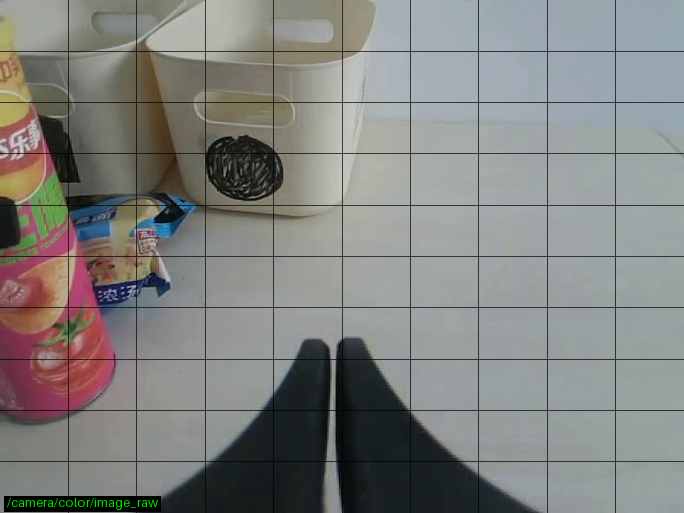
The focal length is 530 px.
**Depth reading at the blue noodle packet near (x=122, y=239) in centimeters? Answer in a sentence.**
The blue noodle packet near (x=122, y=239) sits 35.2 cm from the camera.

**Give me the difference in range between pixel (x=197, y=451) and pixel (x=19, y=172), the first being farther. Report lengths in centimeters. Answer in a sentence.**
How much farther pixel (x=197, y=451) is than pixel (x=19, y=172) from the camera: 5.6 cm.

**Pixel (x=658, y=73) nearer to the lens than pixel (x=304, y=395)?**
Nope

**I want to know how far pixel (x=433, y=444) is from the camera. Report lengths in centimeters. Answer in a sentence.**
The camera is separated from pixel (x=433, y=444) by 7.7 cm.

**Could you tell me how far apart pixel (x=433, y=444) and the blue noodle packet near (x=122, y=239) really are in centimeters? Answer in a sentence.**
The blue noodle packet near (x=122, y=239) lies at a distance from pixel (x=433, y=444) of about 31.9 cm.

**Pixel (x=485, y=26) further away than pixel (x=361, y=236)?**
Yep

